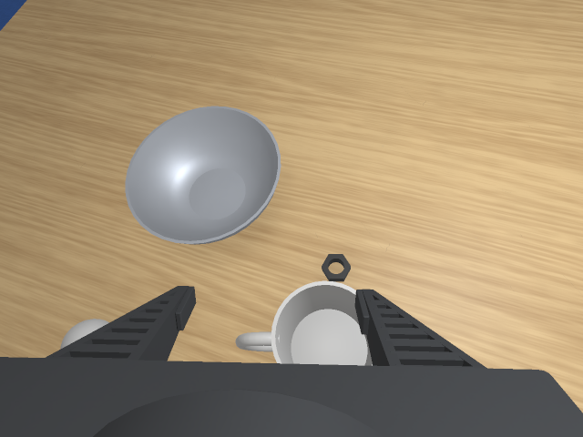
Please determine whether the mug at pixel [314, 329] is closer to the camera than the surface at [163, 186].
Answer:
Yes.
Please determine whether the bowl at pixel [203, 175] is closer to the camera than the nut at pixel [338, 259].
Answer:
No.
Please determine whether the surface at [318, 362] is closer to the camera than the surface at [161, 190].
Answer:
Yes.
